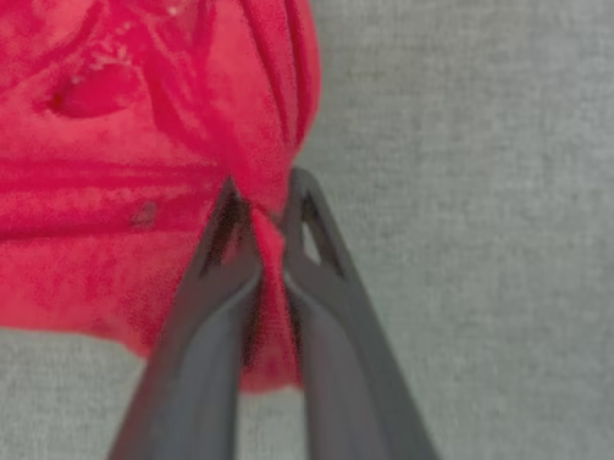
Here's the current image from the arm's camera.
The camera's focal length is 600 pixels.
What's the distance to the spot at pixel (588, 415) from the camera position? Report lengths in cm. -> 16 cm
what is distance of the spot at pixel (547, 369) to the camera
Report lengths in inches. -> 6 in
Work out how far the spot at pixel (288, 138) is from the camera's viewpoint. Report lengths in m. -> 0.13 m
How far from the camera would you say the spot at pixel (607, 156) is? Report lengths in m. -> 0.15 m
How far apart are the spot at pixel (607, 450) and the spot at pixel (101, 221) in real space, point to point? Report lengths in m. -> 0.14 m
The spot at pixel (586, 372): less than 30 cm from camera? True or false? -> true
